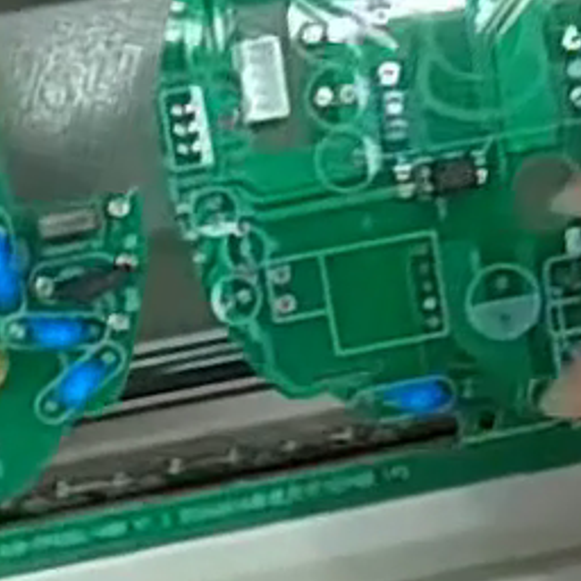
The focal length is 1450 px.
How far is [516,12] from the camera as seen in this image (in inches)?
7.80

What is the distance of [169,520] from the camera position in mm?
196

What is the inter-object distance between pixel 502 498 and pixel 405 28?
6.5cm

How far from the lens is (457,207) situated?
19.9cm

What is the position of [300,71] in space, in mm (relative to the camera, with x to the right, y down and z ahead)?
(1, -29, 195)

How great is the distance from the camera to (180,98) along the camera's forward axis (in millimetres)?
193

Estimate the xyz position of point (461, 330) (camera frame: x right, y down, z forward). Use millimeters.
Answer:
(23, 6, 200)

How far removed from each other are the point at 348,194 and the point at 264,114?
0.016 meters

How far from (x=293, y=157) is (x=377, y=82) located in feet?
0.049

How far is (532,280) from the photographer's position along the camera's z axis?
0.661 feet

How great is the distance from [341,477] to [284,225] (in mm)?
36

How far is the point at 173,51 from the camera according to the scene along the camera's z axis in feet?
0.634

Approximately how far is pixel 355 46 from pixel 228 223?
29 mm

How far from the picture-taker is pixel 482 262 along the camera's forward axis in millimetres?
201

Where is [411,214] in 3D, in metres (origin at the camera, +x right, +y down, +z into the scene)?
(0.016, -0.010, 0.198)

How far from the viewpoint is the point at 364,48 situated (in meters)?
0.196

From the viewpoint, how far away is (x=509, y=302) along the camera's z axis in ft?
0.659
